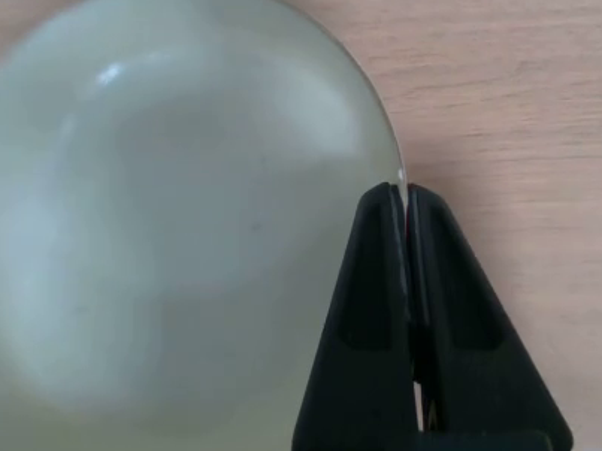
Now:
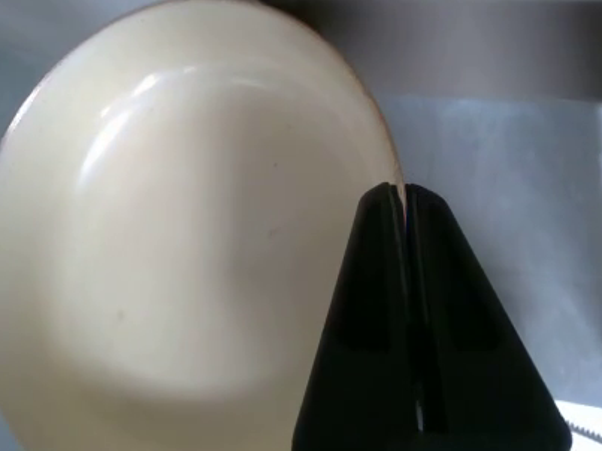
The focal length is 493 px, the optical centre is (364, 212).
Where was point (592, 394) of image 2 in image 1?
out of view
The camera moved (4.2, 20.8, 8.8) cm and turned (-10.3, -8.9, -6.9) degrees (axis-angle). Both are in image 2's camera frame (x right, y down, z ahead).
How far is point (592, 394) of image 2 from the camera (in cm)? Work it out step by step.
Same point in image 1: out of view, so can't triangulate
Depth by eye: about 71.5 cm
